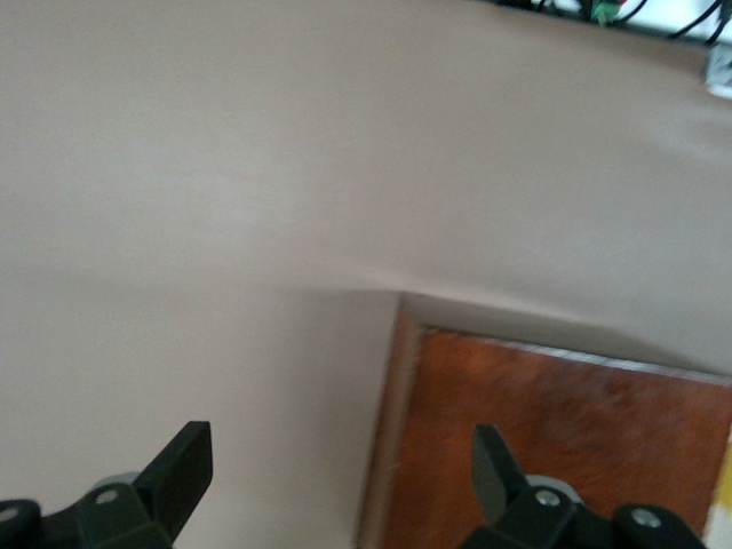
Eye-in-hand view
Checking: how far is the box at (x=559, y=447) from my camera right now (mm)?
349
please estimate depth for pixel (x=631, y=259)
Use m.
0.550
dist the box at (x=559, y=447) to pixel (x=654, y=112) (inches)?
17.0
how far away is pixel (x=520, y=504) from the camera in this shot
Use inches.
4.1
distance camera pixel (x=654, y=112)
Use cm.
53.4
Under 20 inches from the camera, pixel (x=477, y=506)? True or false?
true
